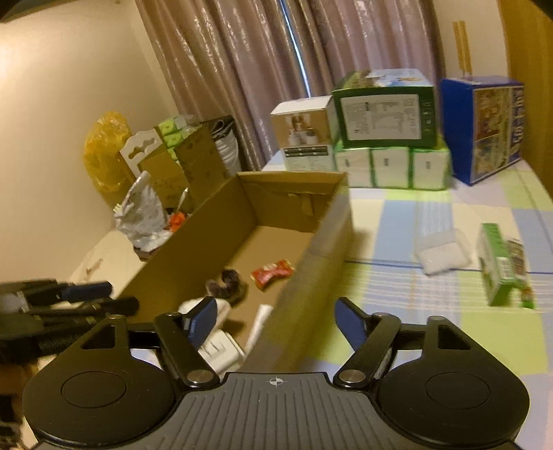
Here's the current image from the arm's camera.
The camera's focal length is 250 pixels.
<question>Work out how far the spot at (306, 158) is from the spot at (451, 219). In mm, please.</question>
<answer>As the crow flies, the spot at (306, 158) to the spot at (451, 219) is 360 mm.</answer>
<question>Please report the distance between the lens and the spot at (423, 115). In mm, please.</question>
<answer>The camera's distance to the spot at (423, 115) comes out to 391 mm.</answer>
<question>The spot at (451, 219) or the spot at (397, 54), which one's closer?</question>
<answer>Of the two, the spot at (397, 54) and the spot at (451, 219), the one nearest the camera is the spot at (451, 219).</answer>
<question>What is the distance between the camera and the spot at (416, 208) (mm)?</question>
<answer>The z-distance from the camera to the spot at (416, 208) is 458 mm.</answer>
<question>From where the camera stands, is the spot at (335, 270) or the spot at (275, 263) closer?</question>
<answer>Measured from the camera, the closer of the spot at (335, 270) and the spot at (275, 263) is the spot at (335, 270).</answer>
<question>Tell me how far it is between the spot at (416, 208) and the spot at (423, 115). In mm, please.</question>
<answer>The real-world distance between the spot at (416, 208) and the spot at (423, 115) is approximately 187 mm.</answer>
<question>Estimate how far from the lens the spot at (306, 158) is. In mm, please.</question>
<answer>Looking through the camera, the spot at (306, 158) is about 601 mm away.</answer>
